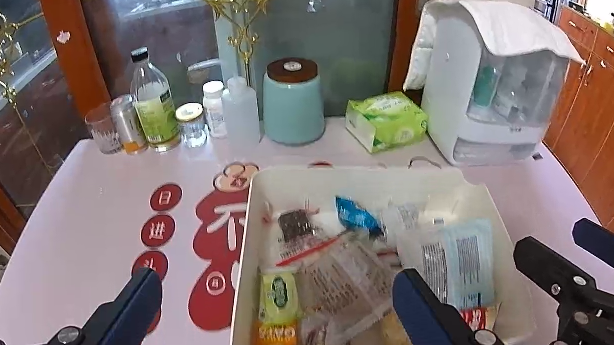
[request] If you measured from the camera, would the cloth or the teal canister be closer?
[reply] The cloth
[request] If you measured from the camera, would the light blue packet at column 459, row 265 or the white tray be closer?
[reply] The light blue packet
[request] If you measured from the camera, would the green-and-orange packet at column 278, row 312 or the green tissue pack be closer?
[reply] The green-and-orange packet
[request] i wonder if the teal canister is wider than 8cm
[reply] Yes
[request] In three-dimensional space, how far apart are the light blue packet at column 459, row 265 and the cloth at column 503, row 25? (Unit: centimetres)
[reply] 33.7cm
